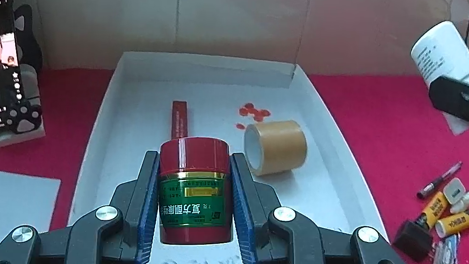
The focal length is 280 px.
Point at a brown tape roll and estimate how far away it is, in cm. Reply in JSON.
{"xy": [277, 148], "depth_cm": 25.0}
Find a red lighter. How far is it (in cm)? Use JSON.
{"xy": [179, 118], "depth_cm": 31.7}
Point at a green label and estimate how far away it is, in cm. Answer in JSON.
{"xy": [193, 191], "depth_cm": 9.7}
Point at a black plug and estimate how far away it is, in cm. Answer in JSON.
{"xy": [414, 240], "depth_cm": 18.4}
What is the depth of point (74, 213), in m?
0.185
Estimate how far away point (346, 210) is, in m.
0.236
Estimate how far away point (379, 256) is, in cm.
5.4
